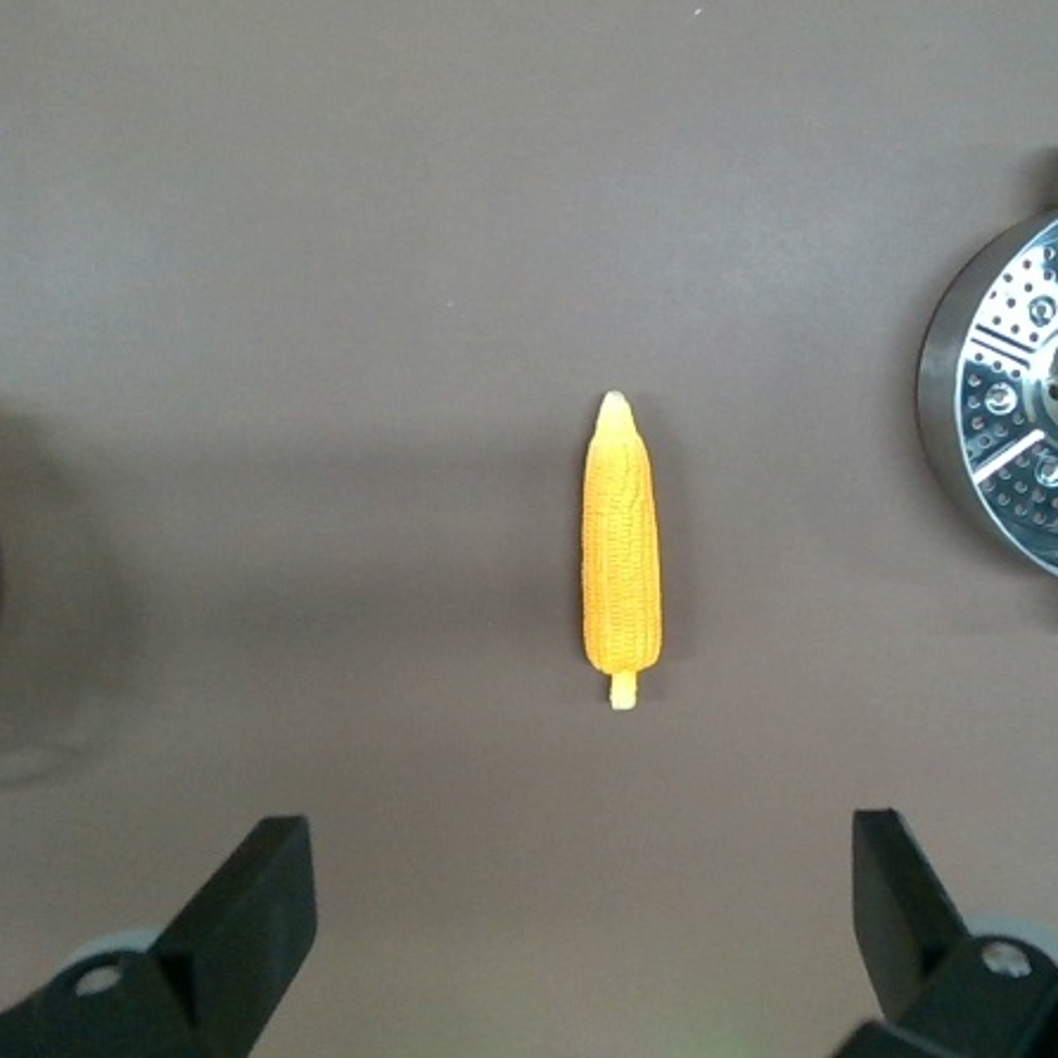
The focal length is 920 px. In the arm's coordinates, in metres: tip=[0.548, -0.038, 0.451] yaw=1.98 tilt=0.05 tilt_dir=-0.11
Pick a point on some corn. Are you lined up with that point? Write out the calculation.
Corn: at (622, 565)
Going straight down, the gripper lands at: (638, 481)
Offset right in the picture ~ -0.011 m
Offset up in the picture ~ -0.052 m
Picture right, in the arm's axes = (cos(yaw), sin(yaw)) = (cos(1.98), sin(1.98)) = (-0.398, 0.917)
Picture up, in the arm's axes = (-sin(yaw), cos(yaw)) = (-0.917, -0.398)
Move = offset right * picture right + offset up * picture up = -0.011 * (-0.398, 0.917) + (-0.052) * (-0.917, -0.398) = (0.052, 0.011) m
Goal = tip + move = (0.548, -0.038) + (0.052, 0.011) = (0.600, -0.027) m
Distance to move = sqrt(0.052**2 + 0.011**2) = 0.053 m
Lined up (within 0.02 m)? 0.053 >= 0.02, so no
